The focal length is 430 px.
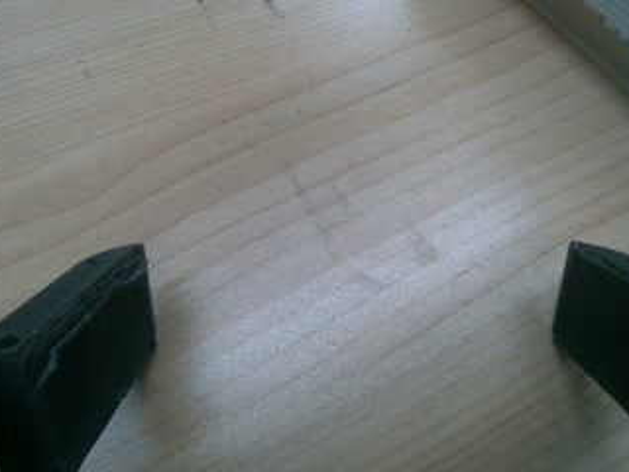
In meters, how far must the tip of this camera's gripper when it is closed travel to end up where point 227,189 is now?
0.038

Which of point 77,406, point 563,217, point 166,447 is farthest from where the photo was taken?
point 563,217

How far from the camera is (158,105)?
126 mm

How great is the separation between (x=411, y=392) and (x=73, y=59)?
0.457 ft

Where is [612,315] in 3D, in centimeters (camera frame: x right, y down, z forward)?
(5.2, 1.4, 7.5)

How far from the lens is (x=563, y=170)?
117 millimetres

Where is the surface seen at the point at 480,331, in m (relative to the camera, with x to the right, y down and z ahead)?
(0.039, 0.022, 0.100)

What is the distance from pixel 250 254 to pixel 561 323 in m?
0.073

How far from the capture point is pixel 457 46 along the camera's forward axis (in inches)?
5.34

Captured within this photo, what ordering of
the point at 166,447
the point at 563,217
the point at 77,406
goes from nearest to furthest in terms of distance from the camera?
the point at 77,406, the point at 166,447, the point at 563,217

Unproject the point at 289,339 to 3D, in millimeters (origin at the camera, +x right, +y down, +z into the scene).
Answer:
(-6, 24, 100)

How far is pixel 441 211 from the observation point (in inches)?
4.42

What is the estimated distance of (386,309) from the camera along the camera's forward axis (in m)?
0.102

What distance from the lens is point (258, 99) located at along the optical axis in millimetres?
127

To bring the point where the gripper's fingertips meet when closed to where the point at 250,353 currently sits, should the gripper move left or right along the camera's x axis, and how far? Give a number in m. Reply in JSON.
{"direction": "left", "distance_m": 0.023}

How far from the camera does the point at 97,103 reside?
0.127 meters

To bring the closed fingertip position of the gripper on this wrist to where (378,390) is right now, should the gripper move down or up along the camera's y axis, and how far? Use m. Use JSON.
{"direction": "down", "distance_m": 0.027}

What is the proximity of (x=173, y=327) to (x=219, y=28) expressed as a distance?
98 millimetres

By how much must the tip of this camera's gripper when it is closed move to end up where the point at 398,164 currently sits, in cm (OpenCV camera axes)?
(1.5, -2.7, 0.4)

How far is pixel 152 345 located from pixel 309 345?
0.118ft

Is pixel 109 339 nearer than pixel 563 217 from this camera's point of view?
Yes

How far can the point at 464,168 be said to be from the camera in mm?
118

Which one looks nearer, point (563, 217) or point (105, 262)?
point (105, 262)

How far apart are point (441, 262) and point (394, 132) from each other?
40 mm

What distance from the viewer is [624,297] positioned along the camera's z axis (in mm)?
72

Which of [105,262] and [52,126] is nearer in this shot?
[105,262]

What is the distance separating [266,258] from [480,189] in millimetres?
60
